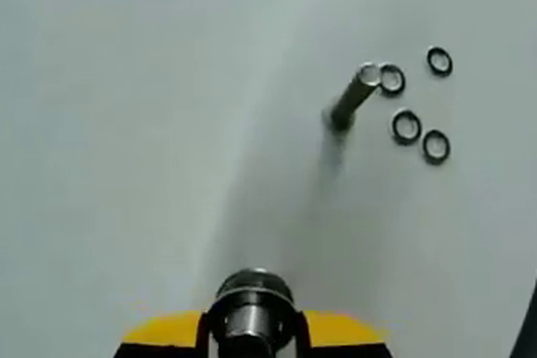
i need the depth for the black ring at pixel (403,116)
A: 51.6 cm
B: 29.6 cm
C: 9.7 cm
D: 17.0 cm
D: 17.0 cm
